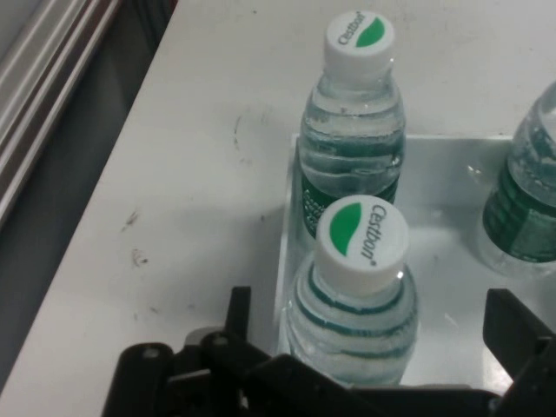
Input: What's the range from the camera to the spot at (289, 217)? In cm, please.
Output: 33
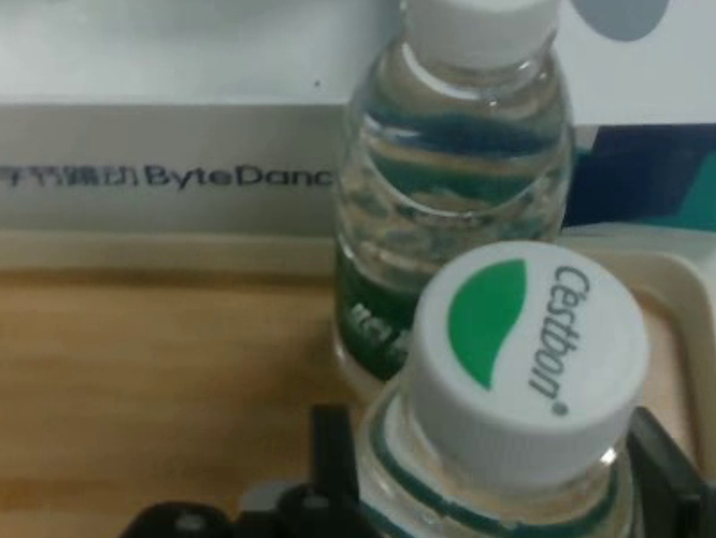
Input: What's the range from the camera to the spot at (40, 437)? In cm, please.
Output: 37
